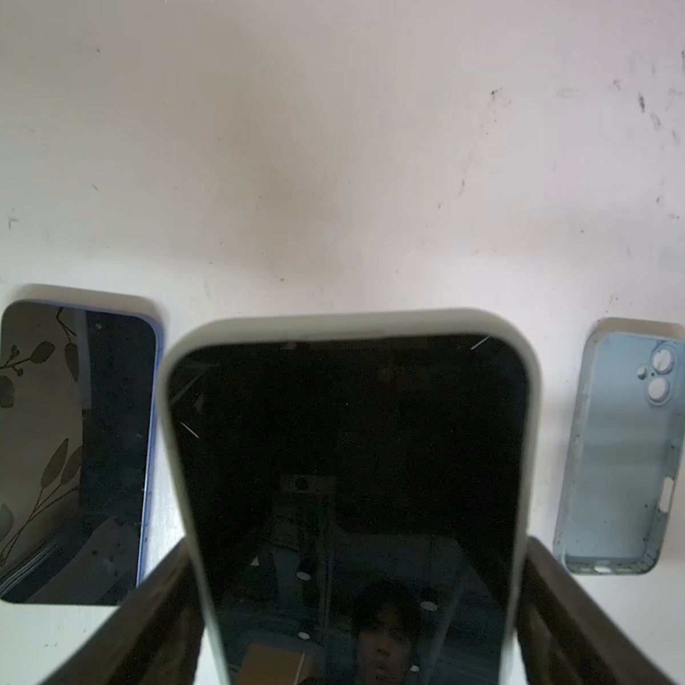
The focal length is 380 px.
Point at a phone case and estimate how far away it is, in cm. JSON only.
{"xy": [636, 381], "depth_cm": 24.6}
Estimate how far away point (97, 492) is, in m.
0.199
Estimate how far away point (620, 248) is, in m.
0.240
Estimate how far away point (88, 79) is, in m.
0.185
